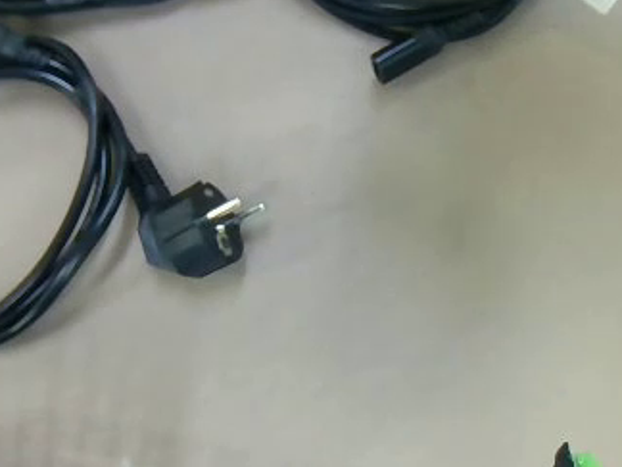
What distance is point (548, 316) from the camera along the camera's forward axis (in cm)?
29.5

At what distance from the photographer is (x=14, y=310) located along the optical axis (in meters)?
0.30

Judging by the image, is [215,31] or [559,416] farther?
[215,31]

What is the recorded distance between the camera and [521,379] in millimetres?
293

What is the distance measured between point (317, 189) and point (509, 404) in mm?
128

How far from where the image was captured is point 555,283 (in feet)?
0.97

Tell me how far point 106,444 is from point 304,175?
0.509 feet

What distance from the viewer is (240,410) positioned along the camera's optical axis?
0.30 metres

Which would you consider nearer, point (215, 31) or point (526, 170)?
point (526, 170)

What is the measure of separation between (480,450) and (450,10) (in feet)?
0.65

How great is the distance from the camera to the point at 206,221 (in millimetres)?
284

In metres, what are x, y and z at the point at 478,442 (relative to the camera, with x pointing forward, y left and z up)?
(0.292, -0.074, -0.092)

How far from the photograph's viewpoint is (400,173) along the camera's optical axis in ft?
1.01

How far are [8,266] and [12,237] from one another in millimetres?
14

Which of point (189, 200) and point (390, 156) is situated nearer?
point (189, 200)

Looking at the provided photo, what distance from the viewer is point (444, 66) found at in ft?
1.02

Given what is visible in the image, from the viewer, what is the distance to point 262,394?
30.4 cm

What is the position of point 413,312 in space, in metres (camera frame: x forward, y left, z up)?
(0.301, -0.045, -0.034)

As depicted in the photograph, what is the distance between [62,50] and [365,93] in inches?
5.73

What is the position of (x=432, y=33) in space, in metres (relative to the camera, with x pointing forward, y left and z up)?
(0.297, -0.052, 0.089)

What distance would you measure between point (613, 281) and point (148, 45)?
24.5 cm
